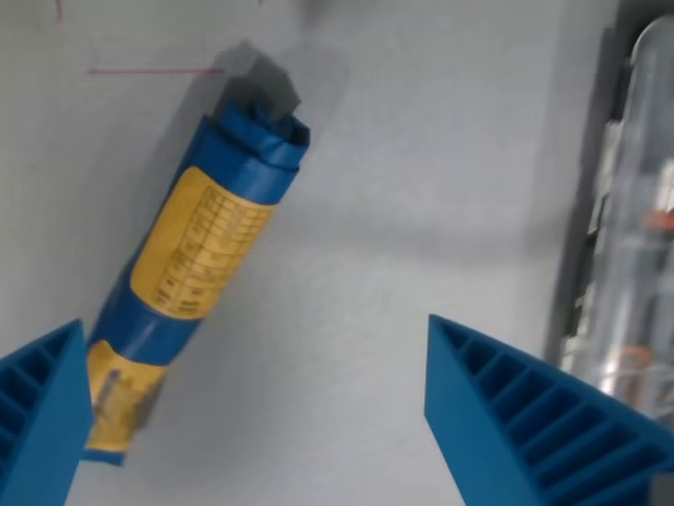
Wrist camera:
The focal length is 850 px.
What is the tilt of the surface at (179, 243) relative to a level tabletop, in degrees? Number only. 29
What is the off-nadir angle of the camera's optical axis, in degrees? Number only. 23
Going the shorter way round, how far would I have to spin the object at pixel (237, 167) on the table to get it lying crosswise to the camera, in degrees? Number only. 59
